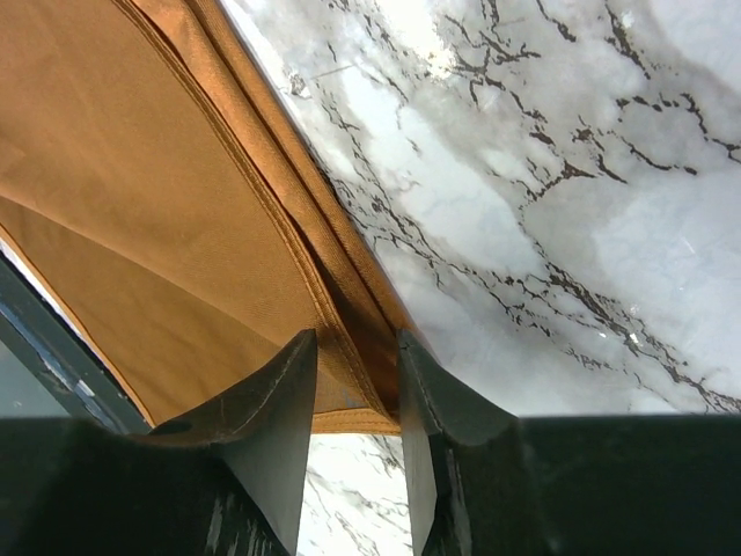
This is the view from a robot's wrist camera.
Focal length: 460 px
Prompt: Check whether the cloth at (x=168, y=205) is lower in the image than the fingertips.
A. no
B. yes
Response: A.

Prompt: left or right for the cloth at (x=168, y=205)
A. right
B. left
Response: B.

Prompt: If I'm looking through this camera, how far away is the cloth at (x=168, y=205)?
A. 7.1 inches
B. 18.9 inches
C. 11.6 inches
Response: A.

